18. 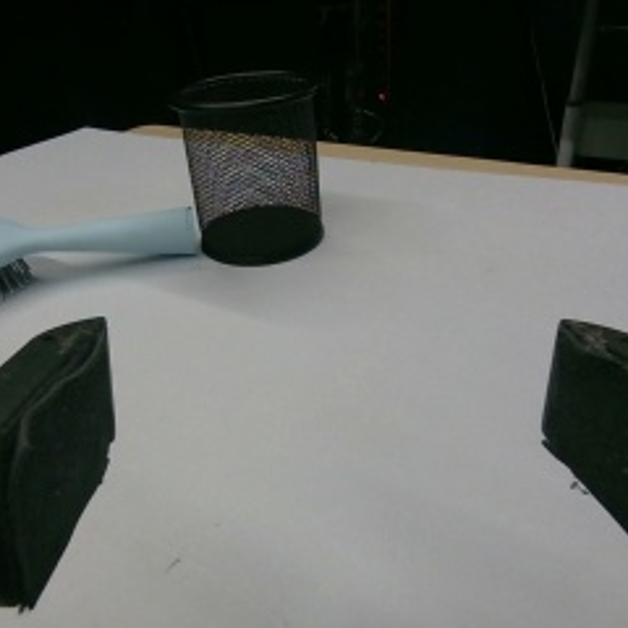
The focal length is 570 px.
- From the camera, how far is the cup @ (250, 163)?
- Around 32.0 centimetres
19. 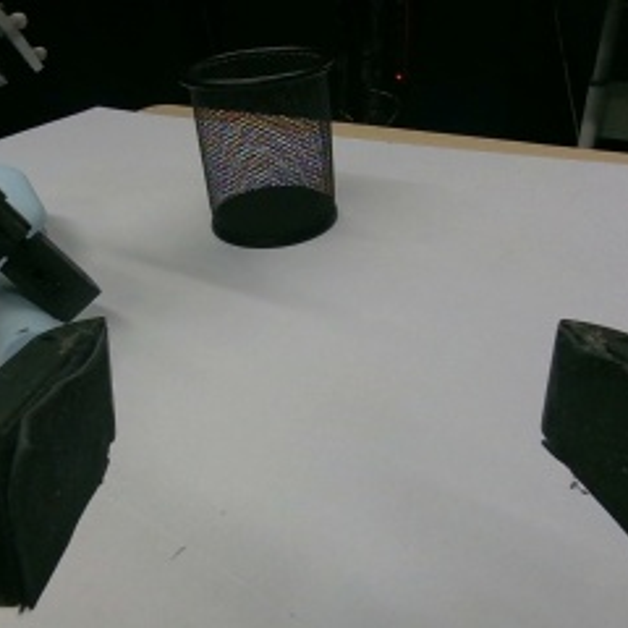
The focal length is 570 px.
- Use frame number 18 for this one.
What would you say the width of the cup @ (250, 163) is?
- Around 7.7 centimetres
